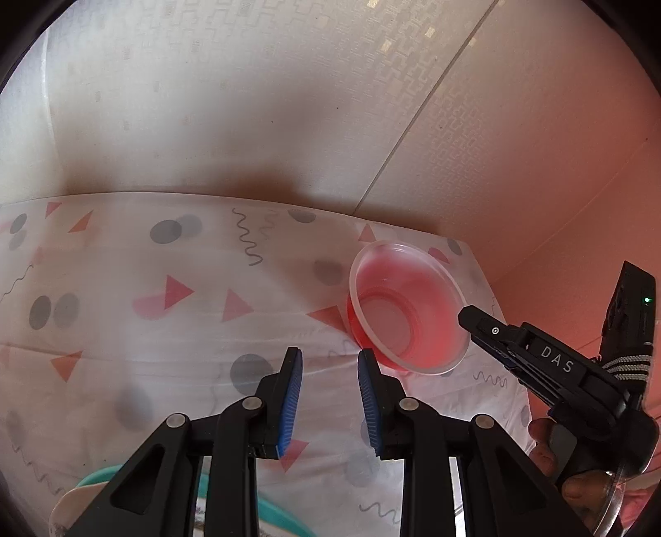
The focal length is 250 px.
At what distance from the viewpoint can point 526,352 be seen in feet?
0.326

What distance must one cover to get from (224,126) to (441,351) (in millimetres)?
283

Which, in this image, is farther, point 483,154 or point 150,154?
point 483,154

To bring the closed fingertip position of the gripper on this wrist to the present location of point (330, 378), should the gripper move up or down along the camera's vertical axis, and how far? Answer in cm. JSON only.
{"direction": "down", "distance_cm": 3.3}

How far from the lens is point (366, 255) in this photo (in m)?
0.191

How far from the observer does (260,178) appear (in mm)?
259

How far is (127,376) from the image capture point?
126mm

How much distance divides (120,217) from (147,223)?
0.035 meters

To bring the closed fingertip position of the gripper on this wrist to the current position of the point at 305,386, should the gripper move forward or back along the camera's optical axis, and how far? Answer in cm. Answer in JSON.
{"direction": "forward", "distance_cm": 4.4}

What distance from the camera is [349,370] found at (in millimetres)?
193

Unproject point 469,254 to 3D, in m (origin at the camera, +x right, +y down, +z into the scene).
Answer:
(0.225, -0.055, 0.360)

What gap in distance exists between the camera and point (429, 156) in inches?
10.90

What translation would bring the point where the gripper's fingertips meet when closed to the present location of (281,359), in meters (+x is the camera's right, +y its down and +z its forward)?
(-0.034, 0.017, 0.048)

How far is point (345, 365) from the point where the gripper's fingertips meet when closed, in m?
0.071

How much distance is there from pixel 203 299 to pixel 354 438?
15.4cm

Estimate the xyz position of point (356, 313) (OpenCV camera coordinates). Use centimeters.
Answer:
(1.8, 1.6, 16.0)

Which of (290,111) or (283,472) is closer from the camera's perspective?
(283,472)

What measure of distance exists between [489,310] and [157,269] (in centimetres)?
38.3

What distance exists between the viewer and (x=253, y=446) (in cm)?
6.3

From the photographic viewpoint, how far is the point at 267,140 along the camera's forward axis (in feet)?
0.719

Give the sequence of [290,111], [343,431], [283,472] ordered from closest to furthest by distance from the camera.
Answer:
[283,472]
[343,431]
[290,111]

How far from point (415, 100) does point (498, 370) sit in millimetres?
326

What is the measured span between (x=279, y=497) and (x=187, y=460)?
0.375ft

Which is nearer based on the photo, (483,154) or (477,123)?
(477,123)

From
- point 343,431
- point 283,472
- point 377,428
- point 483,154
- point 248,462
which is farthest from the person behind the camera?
point 483,154

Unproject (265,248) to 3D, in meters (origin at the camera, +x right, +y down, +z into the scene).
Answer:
(-0.057, -0.037, 0.222)

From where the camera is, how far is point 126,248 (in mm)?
166
